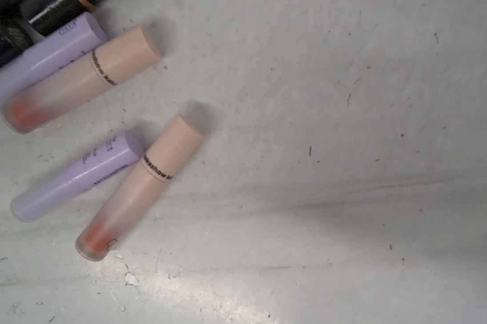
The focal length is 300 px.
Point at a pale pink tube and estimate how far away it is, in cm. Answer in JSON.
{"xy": [167, 156], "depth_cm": 16.5}
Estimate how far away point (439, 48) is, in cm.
15.4
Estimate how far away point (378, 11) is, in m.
0.155
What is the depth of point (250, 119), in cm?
16.8
